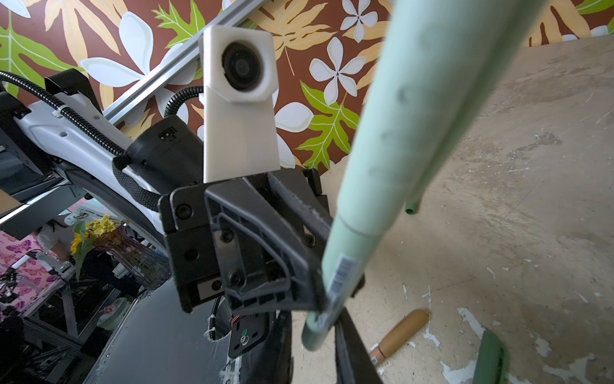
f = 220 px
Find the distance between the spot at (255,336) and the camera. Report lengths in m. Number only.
0.337
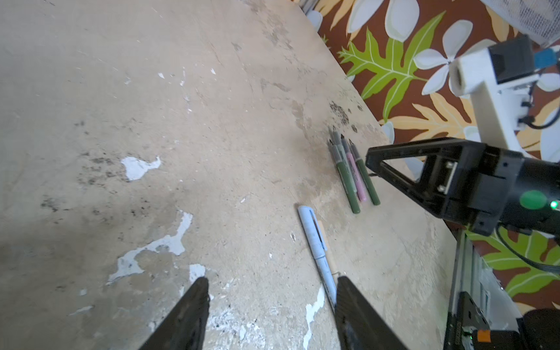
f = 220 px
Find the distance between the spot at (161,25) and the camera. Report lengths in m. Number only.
0.268
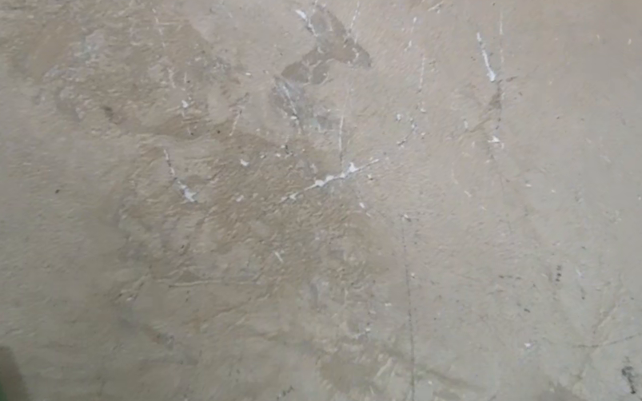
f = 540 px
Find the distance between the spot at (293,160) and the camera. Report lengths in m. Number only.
0.194
